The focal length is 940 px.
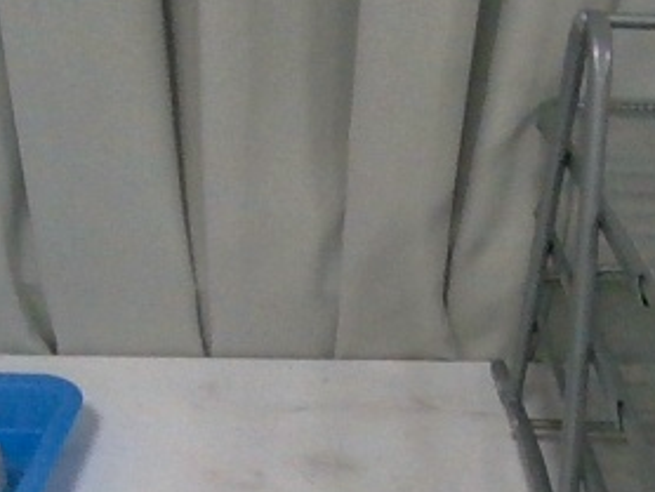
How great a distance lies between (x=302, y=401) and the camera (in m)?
0.640

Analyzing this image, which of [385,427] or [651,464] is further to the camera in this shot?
[385,427]

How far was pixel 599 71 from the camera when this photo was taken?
0.432 metres

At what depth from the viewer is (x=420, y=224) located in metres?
0.620

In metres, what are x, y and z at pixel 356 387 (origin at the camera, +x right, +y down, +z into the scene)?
(0.021, 0.100, 0.657)

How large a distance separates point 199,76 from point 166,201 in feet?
0.285

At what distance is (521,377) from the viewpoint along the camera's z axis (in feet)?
2.080

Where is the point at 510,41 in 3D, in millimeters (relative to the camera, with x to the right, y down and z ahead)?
(106, -117, 569)

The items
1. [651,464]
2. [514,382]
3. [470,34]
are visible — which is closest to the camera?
[651,464]

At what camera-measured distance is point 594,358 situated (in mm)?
427

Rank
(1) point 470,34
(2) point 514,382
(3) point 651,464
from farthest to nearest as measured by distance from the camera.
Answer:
(2) point 514,382 > (1) point 470,34 > (3) point 651,464

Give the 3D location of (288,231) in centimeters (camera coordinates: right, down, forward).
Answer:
(-2.6, -0.8, 63.2)

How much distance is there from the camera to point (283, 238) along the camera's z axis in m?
0.634

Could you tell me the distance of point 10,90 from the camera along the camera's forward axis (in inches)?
22.87

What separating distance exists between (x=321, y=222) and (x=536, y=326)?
0.157 meters

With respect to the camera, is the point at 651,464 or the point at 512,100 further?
the point at 512,100

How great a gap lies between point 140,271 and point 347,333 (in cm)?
15.1

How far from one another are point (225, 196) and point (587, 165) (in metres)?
0.258

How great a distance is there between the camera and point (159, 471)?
56.3 cm

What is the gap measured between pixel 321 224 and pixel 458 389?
15.0cm

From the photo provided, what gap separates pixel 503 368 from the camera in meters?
0.674

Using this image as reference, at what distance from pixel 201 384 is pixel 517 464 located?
0.746 feet

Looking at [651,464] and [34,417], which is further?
[34,417]
